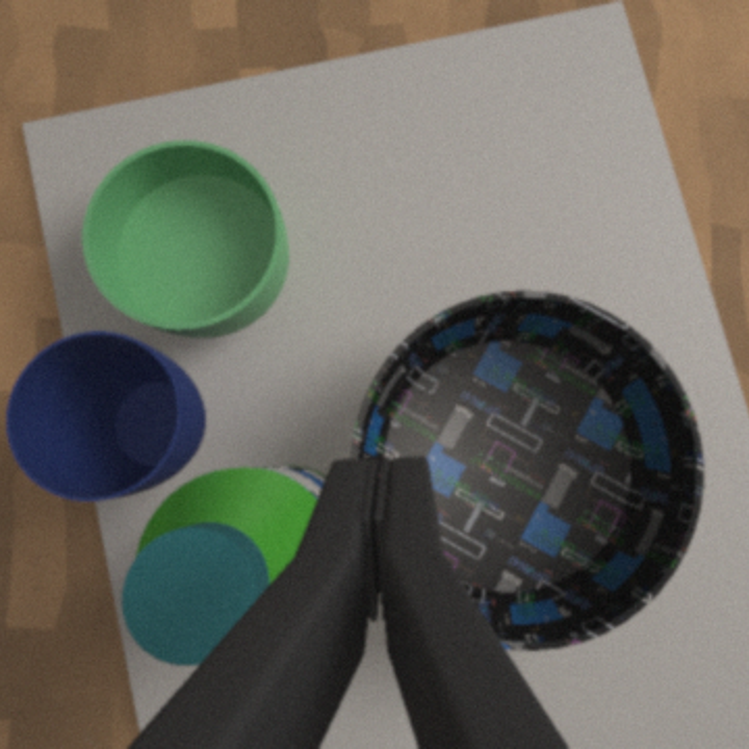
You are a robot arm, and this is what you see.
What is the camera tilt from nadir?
8 degrees

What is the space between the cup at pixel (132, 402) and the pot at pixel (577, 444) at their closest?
57mm

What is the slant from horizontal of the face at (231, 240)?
0 degrees

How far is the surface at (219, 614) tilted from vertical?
90 degrees

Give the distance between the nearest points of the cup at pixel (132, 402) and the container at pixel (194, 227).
9mm

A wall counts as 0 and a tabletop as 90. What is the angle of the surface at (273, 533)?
29 degrees

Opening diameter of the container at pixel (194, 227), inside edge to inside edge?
72mm

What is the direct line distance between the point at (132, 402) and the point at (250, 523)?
139mm

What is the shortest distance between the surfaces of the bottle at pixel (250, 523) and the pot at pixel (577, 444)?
6mm

